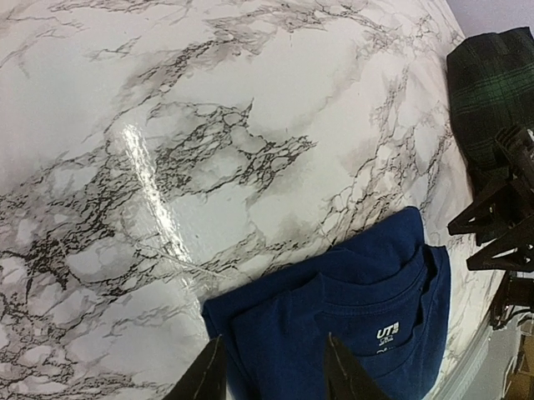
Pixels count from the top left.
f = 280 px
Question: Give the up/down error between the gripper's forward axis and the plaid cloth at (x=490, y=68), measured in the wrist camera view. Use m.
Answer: 0.15 up

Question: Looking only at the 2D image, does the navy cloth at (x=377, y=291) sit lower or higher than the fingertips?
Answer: higher

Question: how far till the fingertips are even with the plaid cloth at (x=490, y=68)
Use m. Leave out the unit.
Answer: 0.28

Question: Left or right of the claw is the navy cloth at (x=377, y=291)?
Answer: right

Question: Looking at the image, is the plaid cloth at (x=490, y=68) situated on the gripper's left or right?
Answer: right

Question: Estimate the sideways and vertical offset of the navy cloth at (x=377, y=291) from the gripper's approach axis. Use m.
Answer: 0.08 right, 0.06 down

